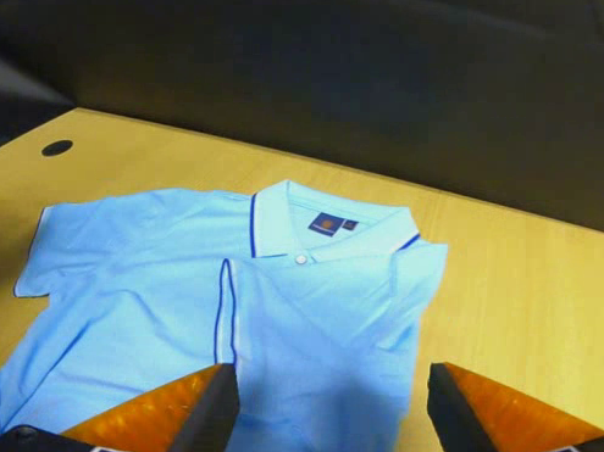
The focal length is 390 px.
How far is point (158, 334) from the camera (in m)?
0.251
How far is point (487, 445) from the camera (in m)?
0.081
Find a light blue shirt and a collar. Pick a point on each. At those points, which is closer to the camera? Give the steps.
Light blue shirt: at (192, 279), depth ~ 31.1 cm
Collar: at (387, 228), depth ~ 38.5 cm
Compare the depths: 31.1 < 38.5
Closer to the camera: light blue shirt
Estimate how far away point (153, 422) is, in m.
0.091
